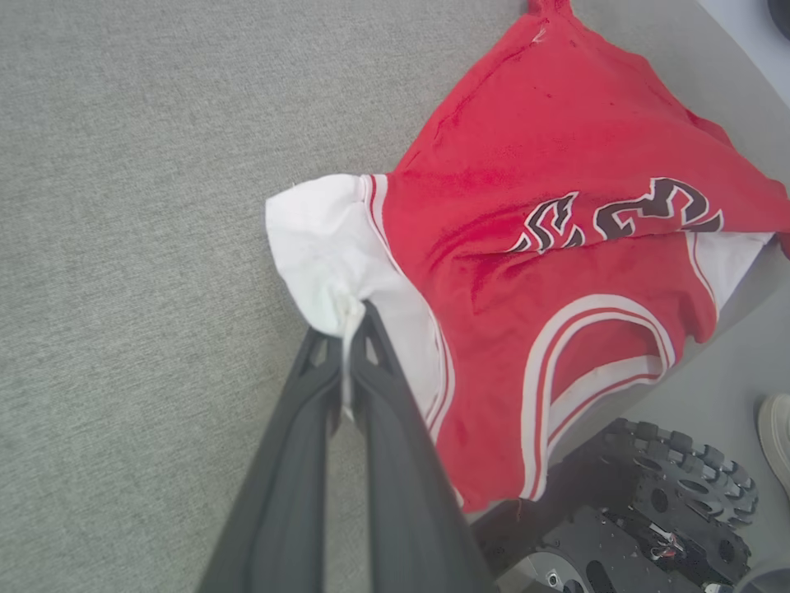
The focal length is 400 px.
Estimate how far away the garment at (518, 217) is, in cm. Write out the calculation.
Physical size ≈ 23.3 cm
Endpoints: (433, 113), (655, 383)
Apparent size = sqrt((655 - 433)^2 + (383 - 113)^2) = 350 px
Depth = focal length * physical size / apparent size = 400 * 23.3 / 350 = 26.6 cm
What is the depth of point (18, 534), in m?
0.149
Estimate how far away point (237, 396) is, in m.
0.184
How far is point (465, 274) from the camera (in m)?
0.222
